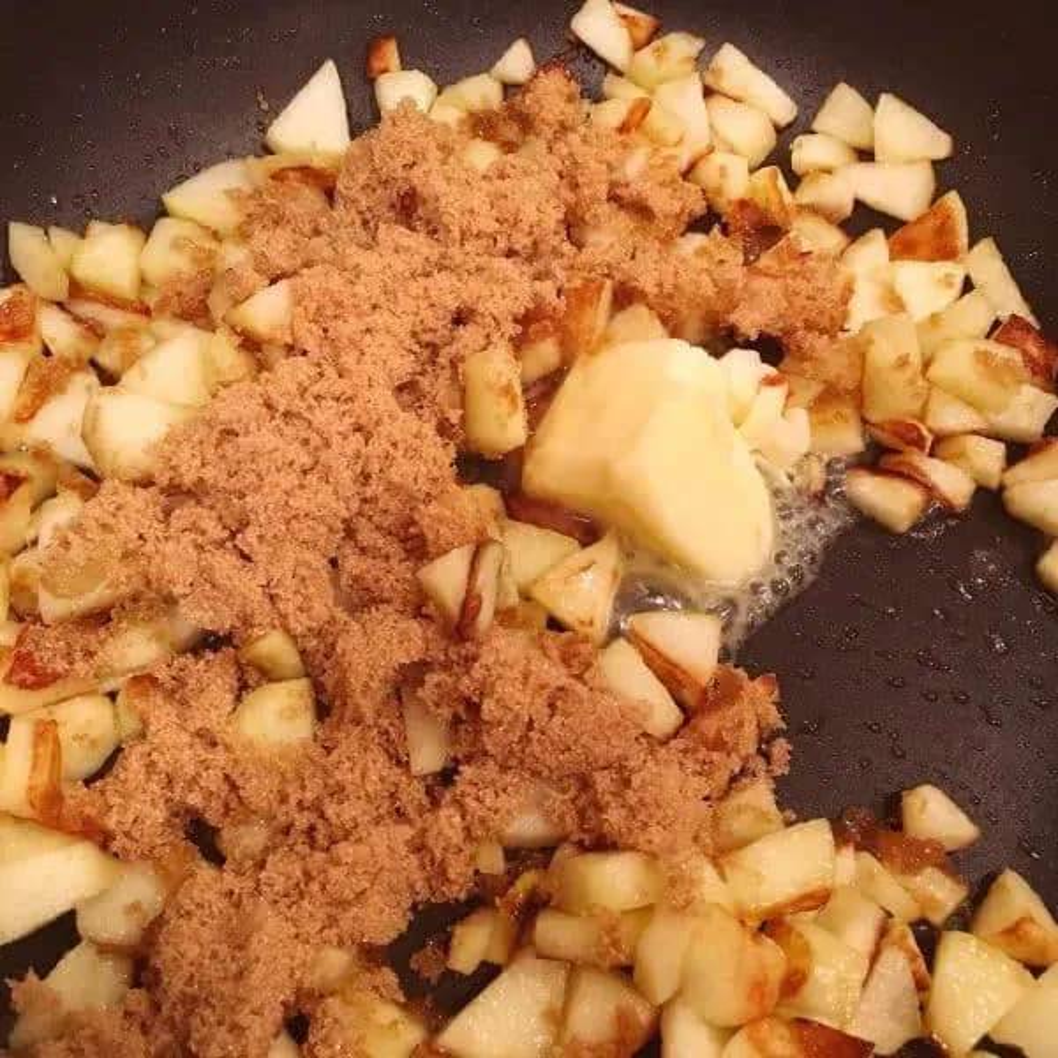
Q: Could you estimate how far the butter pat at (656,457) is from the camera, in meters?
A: 0.303
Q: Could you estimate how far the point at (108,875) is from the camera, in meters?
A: 0.290
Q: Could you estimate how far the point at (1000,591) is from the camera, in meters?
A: 0.328
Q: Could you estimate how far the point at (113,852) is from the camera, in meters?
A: 0.292
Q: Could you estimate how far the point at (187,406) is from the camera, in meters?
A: 0.317
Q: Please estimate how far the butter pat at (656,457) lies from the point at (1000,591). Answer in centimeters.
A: 7.2
